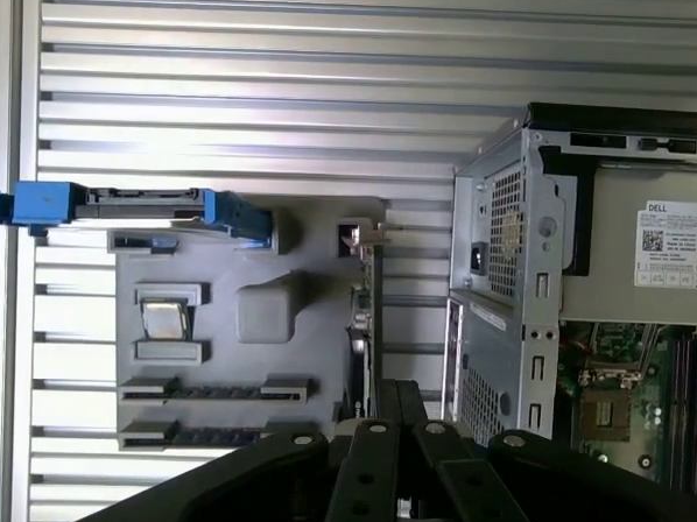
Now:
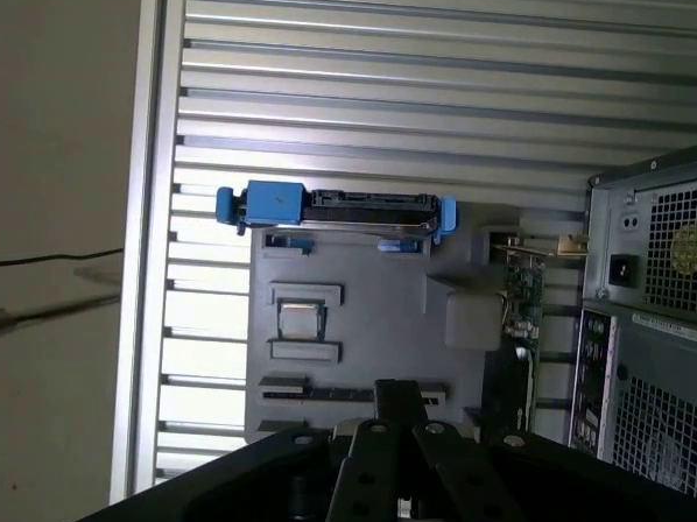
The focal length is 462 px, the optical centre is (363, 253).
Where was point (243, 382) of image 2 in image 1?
[113, 384]
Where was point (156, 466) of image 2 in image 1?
[31, 472]
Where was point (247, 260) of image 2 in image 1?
[113, 262]
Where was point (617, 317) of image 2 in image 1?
[463, 306]
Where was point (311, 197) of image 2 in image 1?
[85, 195]
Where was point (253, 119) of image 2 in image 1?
[115, 121]
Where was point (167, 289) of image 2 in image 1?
[36, 294]
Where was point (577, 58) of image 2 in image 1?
[437, 47]
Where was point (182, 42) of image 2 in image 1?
[40, 46]
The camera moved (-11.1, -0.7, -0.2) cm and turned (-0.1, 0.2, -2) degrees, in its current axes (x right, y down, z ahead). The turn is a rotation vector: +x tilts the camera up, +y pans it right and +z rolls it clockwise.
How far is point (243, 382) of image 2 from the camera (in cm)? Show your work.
Match in image 1: (113, 384)
Lens distortion: small
Without the rotation = (113, 384) rotated by (0.1, -0.2, 2) degrees = (107, 375)
Parallax in x = 107 − 243 = -136 px
Pixels from centre = 107 − 363 = -256 px
Depth = (focal length × move right − pixels from centre × move ahead) / parallax = (462 × (-11.1) − (-256) × (-0.2)) / (-136) = (-5128.2 − 51.2) / (-136) = -5179.4 / (-136) = 38.1 cm
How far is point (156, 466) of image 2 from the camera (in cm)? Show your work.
Match in image 1: (31, 472)
Lens distortion: small
Without the rotation = (31, 472) rotated by (0.1, -0.2, 2) degrees = (21, 460)
Parallax in x = 21 − 156 = -135 px
Pixels from centre = 21 − 363 = -342 px
Depth = (focal length × move right − pixels from centre × move ahead) / parallax = (462 × (-11.1) − (-342) × (-0.2)) / (-135) = (-5128.2 − 68.4) / (-135) = -5196.6 / (-135) = 38.5 cm
